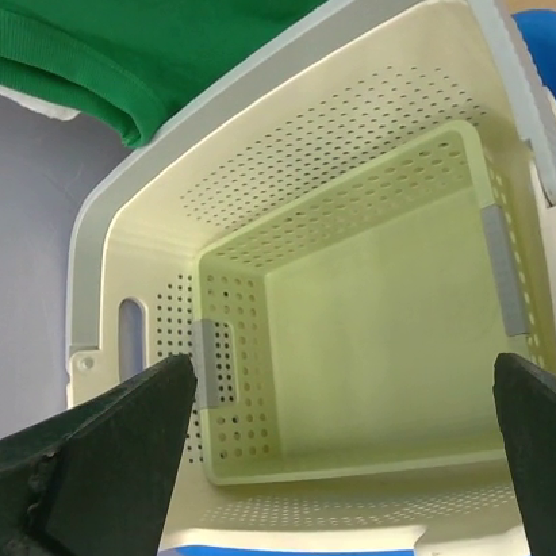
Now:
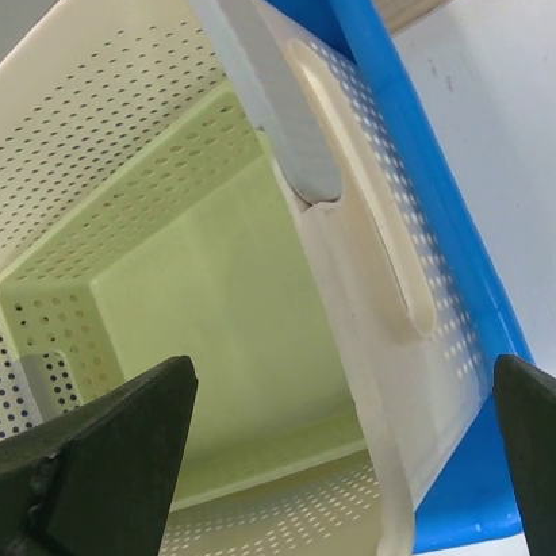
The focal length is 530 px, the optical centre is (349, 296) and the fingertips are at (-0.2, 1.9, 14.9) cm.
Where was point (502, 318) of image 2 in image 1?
out of view
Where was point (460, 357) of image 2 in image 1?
out of view
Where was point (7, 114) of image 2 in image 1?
[277, 115]
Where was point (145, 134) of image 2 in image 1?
[362, 156]
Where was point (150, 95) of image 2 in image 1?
[383, 123]
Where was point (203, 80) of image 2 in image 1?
[429, 119]
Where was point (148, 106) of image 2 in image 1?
[376, 132]
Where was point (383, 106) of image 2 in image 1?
out of view
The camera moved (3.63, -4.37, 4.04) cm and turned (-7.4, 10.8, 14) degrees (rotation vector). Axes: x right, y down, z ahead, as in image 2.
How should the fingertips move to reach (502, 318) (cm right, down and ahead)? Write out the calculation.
In image 1: out of view, so can't triangulate
Depth by eye ≈ 23.4 cm
Right of the camera = (x - centre x) · depth / focal length = (502 - 349) · 23.4 / 530 = 6.8 cm
Down from the camera = (y - centre y) · depth / focal length = (318 - 296) · 23.4 / 530 = 1.0 cm
Offset = (right, down, depth) - fingertips = (6.8, 1.0, 23.4) - (-0.2, 1.9, 14.9) = (7.0, -0.9, 8.5) cm
Is that point where the fingertips would close? no
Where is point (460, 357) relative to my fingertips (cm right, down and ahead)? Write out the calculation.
In image 1: out of view, so can't triangulate
Depth by eye ≈ 22.9 cm
Right of the camera = (x - centre x) · depth / focal length = (460 - 349) · 22.9 / 530 = 4.8 cm
Down from the camera = (y - centre y) · depth / focal length = (357 - 296) · 22.9 / 530 = 2.6 cm
Offset = (right, down, depth) - fingertips = (4.8, 2.6, 22.9) - (-0.2, 1.9, 14.9) = (5.0, 0.7, 8.0) cm
Is that point where the fingertips would close? no
